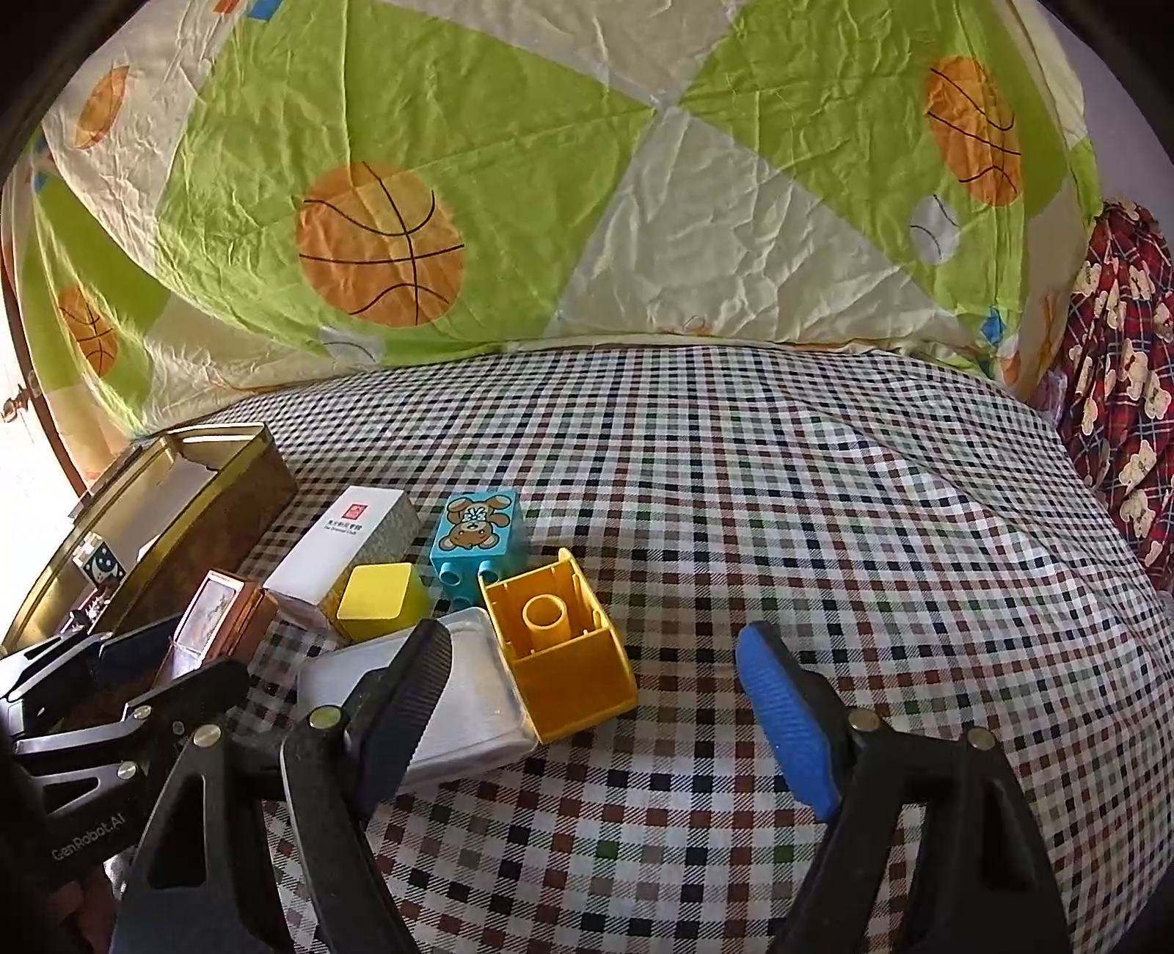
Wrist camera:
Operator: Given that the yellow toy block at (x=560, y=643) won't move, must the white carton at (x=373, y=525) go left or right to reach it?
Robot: Right
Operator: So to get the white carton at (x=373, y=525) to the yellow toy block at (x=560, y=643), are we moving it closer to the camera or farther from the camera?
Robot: Closer
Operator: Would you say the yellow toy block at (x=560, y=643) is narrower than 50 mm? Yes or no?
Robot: Yes
